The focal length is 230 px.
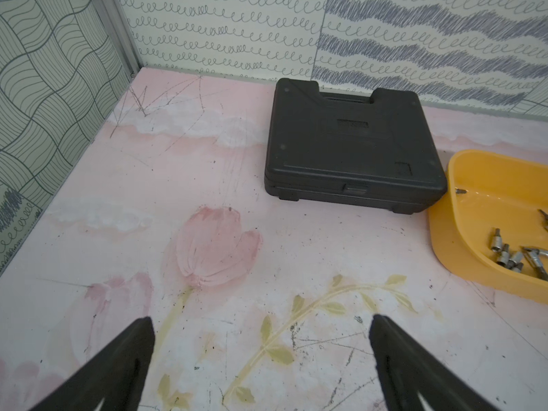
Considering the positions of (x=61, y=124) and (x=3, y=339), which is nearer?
(x=3, y=339)

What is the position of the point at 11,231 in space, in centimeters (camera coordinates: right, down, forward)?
(-37.1, 3.5, 30.5)

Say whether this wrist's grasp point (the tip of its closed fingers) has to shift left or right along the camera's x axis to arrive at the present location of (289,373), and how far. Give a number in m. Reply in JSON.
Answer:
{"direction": "right", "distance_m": 0.020}

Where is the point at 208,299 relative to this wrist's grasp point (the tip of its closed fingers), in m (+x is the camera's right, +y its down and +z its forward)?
(-0.072, 0.055, 0.173)

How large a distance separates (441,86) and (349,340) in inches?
18.99

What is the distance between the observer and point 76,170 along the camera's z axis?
334 mm

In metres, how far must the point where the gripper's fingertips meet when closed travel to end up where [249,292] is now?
0.189

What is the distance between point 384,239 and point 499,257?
143 mm

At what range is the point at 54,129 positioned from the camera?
0.345 metres

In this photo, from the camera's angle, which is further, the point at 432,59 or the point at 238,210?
the point at 432,59

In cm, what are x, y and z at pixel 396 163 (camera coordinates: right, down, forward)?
(15.6, -5.1, 30.4)

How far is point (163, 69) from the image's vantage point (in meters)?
0.499

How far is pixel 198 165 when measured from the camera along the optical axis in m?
0.357

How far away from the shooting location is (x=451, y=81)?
1.508 ft

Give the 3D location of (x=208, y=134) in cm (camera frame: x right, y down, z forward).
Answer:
(-11.3, -11.5, 38.8)

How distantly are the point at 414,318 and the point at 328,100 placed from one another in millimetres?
294

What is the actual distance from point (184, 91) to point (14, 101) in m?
0.242

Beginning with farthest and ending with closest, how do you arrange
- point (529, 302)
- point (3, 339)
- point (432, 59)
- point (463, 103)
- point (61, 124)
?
1. point (463, 103)
2. point (432, 59)
3. point (61, 124)
4. point (529, 302)
5. point (3, 339)

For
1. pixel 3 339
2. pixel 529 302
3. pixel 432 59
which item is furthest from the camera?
pixel 432 59

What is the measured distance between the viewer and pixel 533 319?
291 mm

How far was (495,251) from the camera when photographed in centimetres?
32.2

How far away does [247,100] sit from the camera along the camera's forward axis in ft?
1.432

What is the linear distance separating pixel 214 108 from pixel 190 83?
87 mm

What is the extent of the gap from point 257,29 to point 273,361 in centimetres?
49.1

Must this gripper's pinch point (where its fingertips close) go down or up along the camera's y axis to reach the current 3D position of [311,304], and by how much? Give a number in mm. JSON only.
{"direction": "down", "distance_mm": 60}

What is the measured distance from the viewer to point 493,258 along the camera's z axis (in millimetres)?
318
